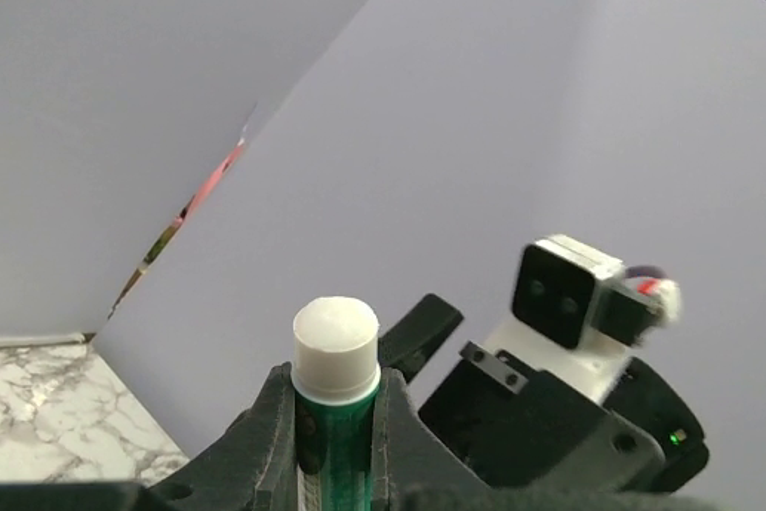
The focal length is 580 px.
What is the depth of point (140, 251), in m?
0.893
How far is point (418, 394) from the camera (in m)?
0.786
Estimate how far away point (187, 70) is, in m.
0.696
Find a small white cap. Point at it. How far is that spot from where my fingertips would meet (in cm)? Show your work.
Where the fingertips would meet: at (343, 383), depth: about 14.9 cm
Small white cap: at (337, 369), depth: about 11.7 cm
Ahead = object depth - fingertip depth = 11.7 - 14.9 = -3.2 cm
Right of the fingertips: about 0.0 cm
Down from the fingertips: about -0.7 cm
Distance = sqrt(ahead^2 + right^2 + down^2) = sqrt((-3.2)^2 + 0.0^2 + (-0.7)^2) = 3.3 cm
